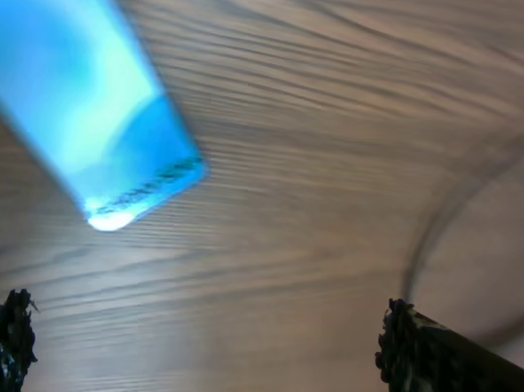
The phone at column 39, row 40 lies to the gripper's left.
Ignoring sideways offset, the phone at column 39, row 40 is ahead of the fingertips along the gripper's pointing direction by 0.12 meters.
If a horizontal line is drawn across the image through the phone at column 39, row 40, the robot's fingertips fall below it.
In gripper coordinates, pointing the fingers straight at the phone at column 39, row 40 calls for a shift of 0.08 meters to the left and 0.06 meters up.
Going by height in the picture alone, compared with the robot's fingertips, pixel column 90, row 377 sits lower.
